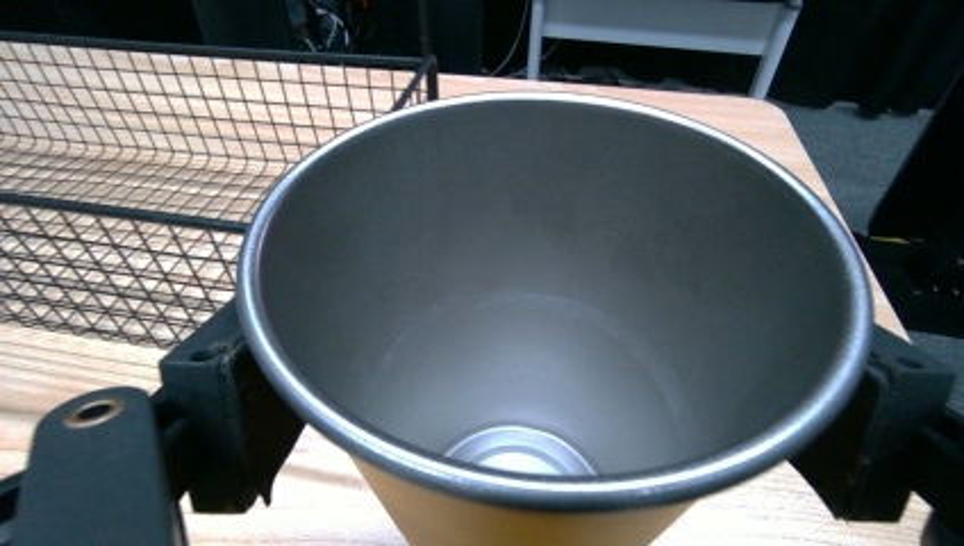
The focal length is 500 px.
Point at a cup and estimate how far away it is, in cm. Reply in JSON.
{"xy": [558, 317], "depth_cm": 12.6}
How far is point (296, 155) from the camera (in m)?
0.321
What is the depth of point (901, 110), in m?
1.688
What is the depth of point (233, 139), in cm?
32.2
